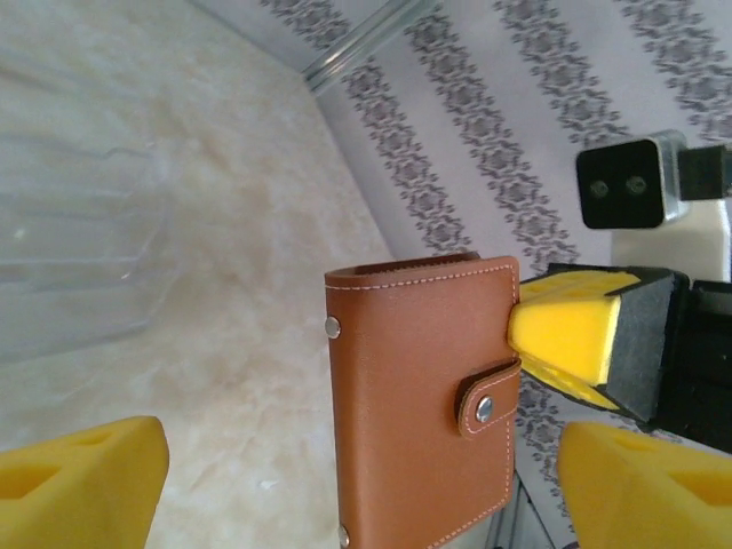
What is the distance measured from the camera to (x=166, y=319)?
0.919 feet

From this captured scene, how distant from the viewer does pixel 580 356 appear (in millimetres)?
162

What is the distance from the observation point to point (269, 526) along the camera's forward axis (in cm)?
27.3

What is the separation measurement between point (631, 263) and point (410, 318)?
0.150 m

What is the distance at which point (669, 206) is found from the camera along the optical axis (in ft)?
0.645

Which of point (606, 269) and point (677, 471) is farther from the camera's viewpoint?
point (606, 269)

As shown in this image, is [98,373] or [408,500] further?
[98,373]

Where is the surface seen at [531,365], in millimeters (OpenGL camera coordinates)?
(69, -35, -178)

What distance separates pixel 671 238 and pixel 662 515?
186 mm

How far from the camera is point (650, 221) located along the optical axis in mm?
203

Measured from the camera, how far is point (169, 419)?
0.250 m

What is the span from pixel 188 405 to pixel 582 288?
22.0 cm

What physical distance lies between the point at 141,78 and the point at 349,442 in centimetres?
36.3

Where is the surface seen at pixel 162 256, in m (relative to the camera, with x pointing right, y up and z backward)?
(-0.131, 0.014, -0.301)

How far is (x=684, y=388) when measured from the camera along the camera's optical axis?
0.601ft

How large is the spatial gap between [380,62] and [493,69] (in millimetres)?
195

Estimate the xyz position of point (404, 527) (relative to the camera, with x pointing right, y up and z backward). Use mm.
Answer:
(15, -84, -150)

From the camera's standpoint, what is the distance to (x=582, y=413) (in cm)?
67.2

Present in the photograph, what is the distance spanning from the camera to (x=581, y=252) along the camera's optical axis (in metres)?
0.662

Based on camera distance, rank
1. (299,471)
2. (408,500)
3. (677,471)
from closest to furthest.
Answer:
1. (677,471)
2. (408,500)
3. (299,471)

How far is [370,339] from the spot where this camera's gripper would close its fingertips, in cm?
4.5

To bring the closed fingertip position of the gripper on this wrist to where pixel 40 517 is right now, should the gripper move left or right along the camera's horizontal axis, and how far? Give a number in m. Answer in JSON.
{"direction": "left", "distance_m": 0.043}

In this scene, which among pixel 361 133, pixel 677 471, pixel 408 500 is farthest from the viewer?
pixel 361 133

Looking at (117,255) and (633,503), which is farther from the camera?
(117,255)

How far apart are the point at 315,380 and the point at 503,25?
623 millimetres

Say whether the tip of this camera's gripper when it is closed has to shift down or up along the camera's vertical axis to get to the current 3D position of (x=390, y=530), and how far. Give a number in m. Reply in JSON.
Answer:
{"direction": "down", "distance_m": 0.049}

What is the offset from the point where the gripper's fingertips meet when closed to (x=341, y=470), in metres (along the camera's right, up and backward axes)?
(-0.006, -0.028, -0.050)
